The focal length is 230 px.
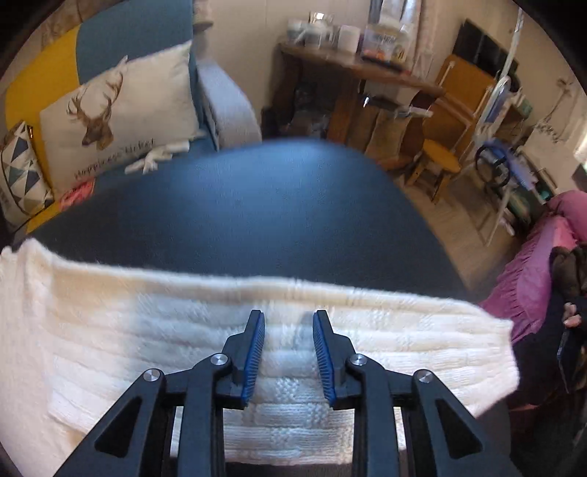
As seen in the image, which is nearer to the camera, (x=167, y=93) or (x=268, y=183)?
(x=268, y=183)

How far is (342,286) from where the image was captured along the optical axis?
152 millimetres

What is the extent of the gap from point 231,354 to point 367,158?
282mm

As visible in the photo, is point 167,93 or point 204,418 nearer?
point 204,418

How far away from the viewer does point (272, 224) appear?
0.183 metres

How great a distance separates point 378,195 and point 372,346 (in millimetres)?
161

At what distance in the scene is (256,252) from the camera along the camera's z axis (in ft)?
0.542

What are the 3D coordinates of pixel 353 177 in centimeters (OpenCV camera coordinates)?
(7.0, -8.3, 23.6)

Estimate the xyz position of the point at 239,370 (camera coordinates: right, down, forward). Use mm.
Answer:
(-19, 44, 74)

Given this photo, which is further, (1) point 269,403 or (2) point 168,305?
(2) point 168,305

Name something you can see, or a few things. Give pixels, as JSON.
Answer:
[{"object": "pink cloth", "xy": [542, 257]}, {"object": "wooden table", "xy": [352, 69]}, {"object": "yellow stool", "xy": [440, 157]}]

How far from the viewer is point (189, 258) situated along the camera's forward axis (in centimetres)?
15.7

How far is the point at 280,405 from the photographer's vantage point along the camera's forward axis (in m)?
0.100

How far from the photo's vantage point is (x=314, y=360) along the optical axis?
0.118 meters

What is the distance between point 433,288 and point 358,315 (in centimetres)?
7.7

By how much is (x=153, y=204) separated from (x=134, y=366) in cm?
15.1

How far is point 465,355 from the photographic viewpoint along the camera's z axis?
0.116 metres

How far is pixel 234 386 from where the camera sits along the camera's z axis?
0.068 meters
